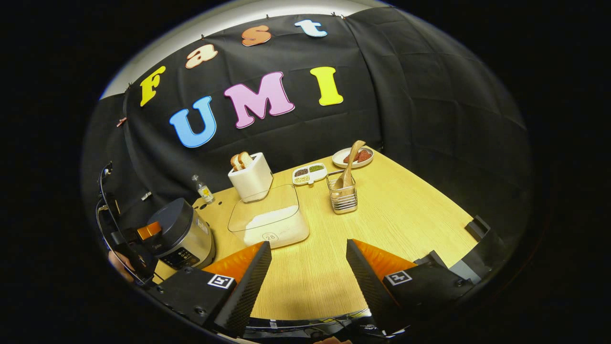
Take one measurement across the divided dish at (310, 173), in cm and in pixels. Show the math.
True size ≈ 16.1 cm
Opposite edges: (292, 180), (326, 169)
Size in pixels = √((326 - 292)² + (180 - 169)²) = 36 px
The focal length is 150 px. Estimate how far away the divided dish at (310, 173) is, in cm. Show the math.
Distance from the camera = focal length · true size / size in pixels = 150 · 16.1 / 36 = 67.1 cm
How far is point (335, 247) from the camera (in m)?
0.31
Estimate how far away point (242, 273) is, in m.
0.08
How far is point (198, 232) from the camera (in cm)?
32.4
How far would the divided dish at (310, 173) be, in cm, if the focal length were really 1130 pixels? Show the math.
Distance from the camera = focal length · true size / size in pixels = 1130 · 16.1 / 36 = 505.4 cm
